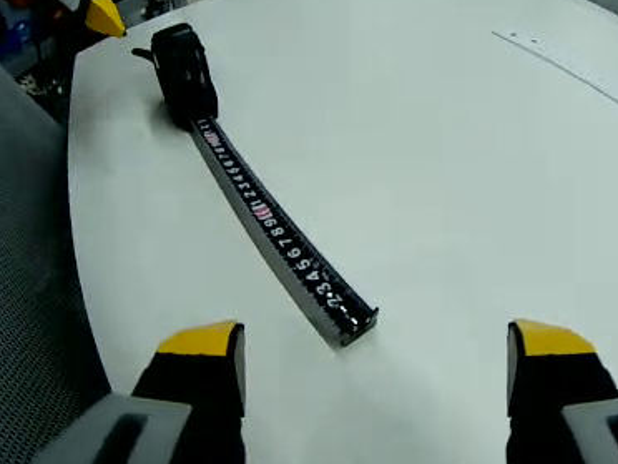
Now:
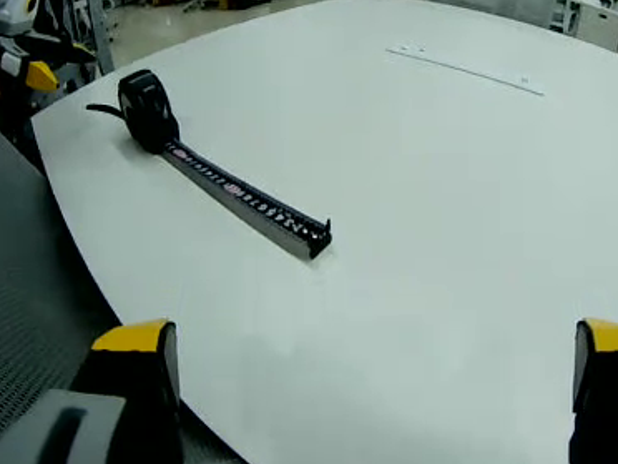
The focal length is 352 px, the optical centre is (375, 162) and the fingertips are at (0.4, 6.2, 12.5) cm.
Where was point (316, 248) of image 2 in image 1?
[356, 329]
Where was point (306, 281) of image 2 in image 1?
[332, 372]
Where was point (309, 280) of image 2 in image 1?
[337, 370]
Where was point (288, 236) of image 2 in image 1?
[321, 306]
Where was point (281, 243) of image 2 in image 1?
[311, 309]
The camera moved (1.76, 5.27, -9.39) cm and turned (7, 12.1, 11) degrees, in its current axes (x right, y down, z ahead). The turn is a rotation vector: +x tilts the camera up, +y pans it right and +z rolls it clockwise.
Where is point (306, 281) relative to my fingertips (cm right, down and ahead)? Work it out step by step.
Match in image 1: (332, 372)
Lens distortion: too large to triangulate
Depth by eye ≈ 23.3 cm
Right of the camera ≈ -4.9 cm
Down from the camera ≈ 8.4 cm
From the fingertips = (right, down, depth) - fingertips = (-4.9, 8.4, 23.3) - (0.4, 6.2, 12.5) = (-5.3, 2.2, 10.8) cm
Between the fingers? no
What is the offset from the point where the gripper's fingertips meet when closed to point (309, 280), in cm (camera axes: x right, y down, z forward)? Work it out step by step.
Match in image 1: (337, 370)
Lens distortion: too large to triangulate
Depth by eye ≈ 23.5 cm
Right of the camera ≈ -4.7 cm
Down from the camera ≈ 8.3 cm
From the fingertips = (right, down, depth) - fingertips = (-4.7, 8.3, 23.5) - (0.4, 6.2, 12.5) = (-5.1, 2.1, 11.0) cm
Between the fingers? no
